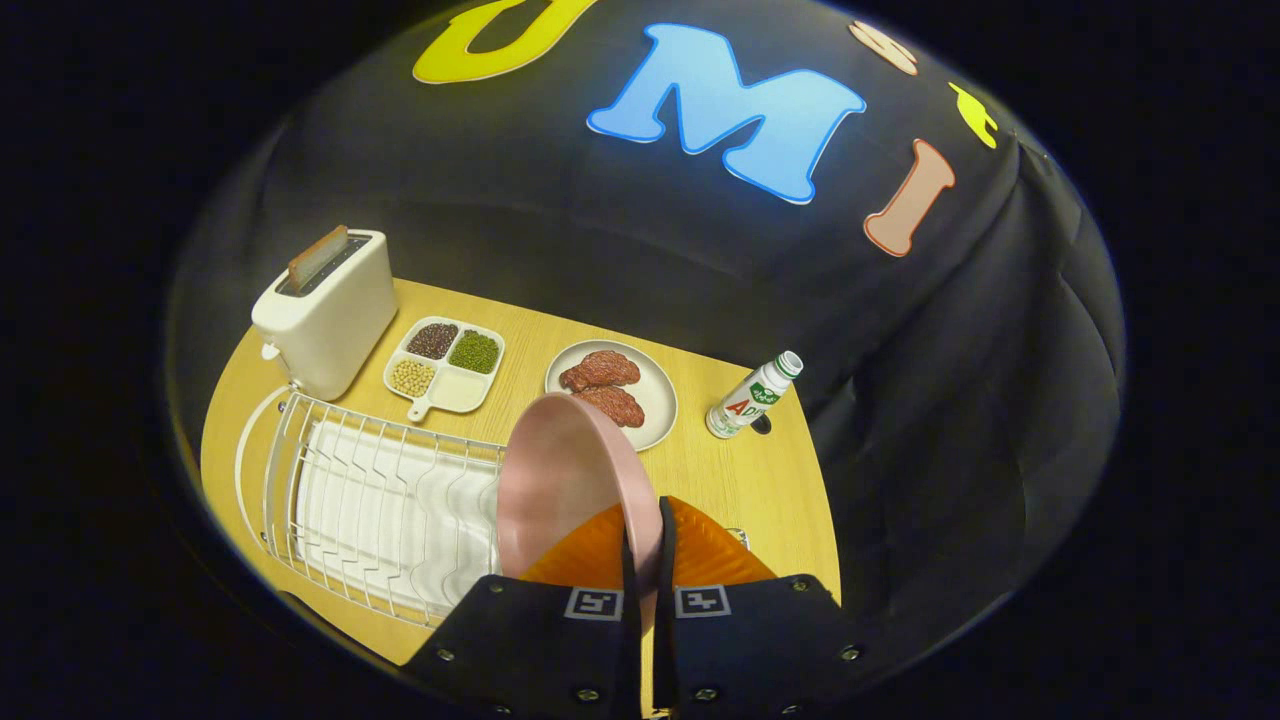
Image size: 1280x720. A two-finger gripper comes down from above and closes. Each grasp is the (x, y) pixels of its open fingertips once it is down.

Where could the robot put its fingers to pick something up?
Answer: [[766, 356], [793, 390]]

